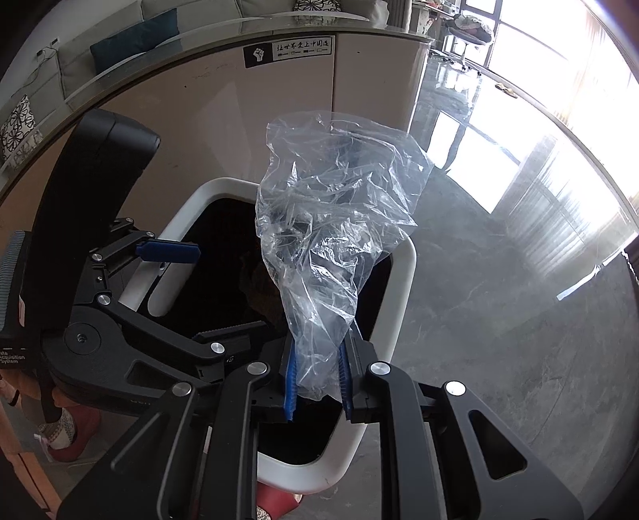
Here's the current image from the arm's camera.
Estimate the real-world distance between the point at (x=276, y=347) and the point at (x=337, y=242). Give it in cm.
5.8 centimetres
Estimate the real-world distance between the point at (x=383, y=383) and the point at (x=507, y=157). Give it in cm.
125.7 centimetres
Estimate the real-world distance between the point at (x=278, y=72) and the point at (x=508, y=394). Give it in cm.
68.4 centimetres
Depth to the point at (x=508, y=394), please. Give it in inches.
13.7 inches
